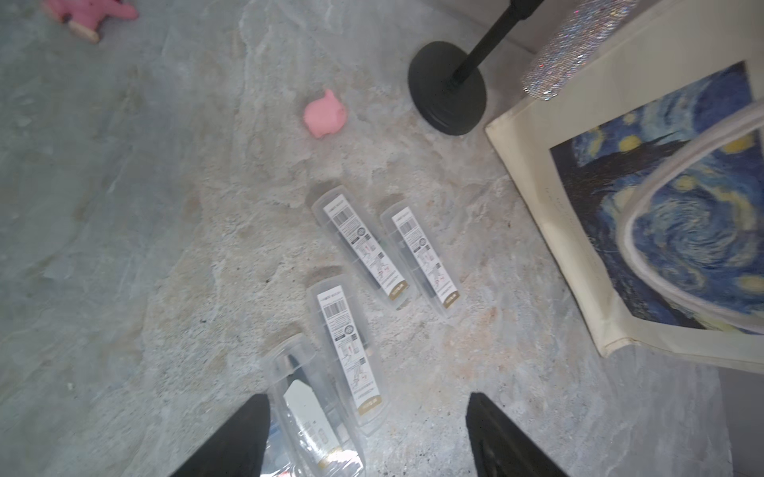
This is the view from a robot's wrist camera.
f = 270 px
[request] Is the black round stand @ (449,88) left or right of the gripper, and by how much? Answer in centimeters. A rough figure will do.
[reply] 10 right
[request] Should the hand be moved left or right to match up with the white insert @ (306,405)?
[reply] left
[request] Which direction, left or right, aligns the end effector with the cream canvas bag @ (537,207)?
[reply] right
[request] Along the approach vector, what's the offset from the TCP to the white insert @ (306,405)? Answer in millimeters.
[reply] 88
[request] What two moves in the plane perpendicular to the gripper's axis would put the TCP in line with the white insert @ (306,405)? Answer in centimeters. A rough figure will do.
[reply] 6 left; 13 down
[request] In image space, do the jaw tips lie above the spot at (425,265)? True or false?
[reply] False
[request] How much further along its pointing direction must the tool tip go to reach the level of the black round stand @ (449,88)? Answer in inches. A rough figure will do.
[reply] 12
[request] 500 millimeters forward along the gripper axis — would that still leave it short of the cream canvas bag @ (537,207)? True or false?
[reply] False
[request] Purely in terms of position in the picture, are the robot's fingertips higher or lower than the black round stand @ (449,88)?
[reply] Lower
